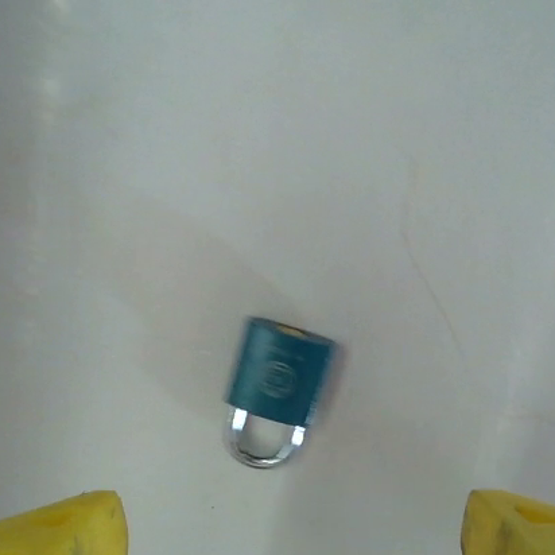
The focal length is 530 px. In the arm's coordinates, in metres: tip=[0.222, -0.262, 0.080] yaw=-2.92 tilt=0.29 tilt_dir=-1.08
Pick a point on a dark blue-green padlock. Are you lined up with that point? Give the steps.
Dark blue-green padlock: at (282, 364)
Going straight down, the gripper lands at: (307, 420)
Gap right in the picture ≈ -0.007 m
Gap up in the picture ≈ 0.016 m
Picture right, in the arm's axes = (cos(yaw), sin(yaw)) = (cos(-2.92), sin(-2.92)) = (-0.976, -0.220)
Picture up, in the arm's axes = (-sin(yaw), cos(yaw)) = (0.220, -0.976)
Move = gap right × picture right + gap up × picture up = -0.007 × (-0.976, -0.220) + 0.016 × (0.220, -0.976) = (0.010, -0.014) m
Target = tip + move = (0.222, -0.262) + (0.010, -0.014) = (0.232, -0.276) m
Distance to move = √(0.010² + (-0.014)²) = 0.017 m
Lined up (within 0.02 m)? 0.017 < 0.02, so yes
